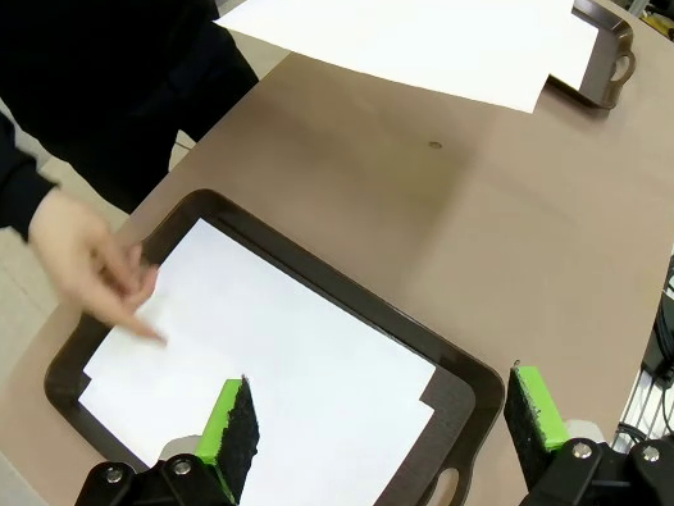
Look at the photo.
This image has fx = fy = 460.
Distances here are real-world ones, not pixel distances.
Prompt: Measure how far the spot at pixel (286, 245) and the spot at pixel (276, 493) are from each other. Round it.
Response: 0.25 m

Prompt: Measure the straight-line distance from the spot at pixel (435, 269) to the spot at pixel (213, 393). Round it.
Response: 0.27 m

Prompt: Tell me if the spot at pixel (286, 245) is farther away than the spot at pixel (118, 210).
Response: no

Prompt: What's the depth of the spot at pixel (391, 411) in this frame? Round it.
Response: 0.43 m

